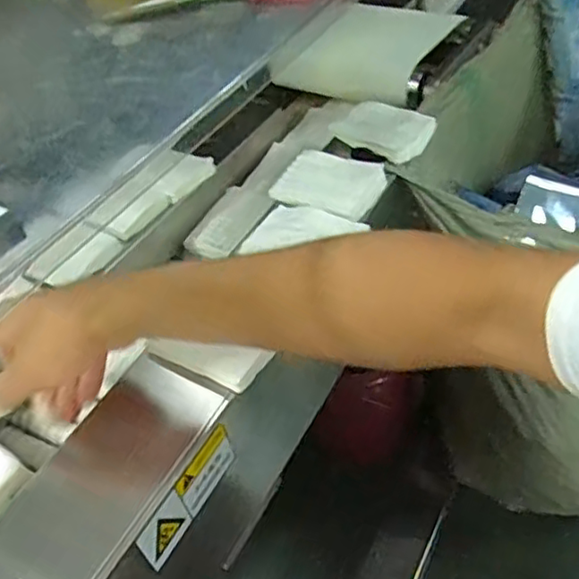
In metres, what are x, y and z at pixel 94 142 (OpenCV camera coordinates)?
(-0.099, -0.074, 0.343)

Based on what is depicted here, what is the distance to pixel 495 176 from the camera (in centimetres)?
117.2

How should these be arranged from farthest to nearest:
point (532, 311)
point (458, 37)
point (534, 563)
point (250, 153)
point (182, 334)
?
point (534, 563) → point (458, 37) → point (250, 153) → point (182, 334) → point (532, 311)

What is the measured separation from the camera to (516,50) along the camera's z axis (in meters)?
1.005

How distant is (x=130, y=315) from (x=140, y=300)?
0.012m

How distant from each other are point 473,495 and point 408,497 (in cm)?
12.2

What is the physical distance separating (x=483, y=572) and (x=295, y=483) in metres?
0.389

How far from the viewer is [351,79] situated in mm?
846

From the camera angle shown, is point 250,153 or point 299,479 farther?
point 299,479

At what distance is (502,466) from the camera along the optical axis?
43.21 inches

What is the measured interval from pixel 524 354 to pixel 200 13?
314mm

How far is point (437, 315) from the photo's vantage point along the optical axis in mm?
390

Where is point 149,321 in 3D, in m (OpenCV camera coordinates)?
(-0.090, 0.021, 0.425)

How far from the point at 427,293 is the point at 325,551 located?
0.971m

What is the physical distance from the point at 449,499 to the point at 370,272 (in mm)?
918

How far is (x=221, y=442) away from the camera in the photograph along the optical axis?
504 mm

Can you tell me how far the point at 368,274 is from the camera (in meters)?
0.399

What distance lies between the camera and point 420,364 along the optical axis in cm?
41.9

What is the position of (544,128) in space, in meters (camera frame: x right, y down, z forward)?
(0.445, -0.281, 1.106)

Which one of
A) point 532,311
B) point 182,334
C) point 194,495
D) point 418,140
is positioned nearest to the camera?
point 532,311

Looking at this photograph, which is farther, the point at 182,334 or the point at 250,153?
the point at 250,153

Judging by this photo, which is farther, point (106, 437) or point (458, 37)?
point (458, 37)

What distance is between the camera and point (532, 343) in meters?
0.381
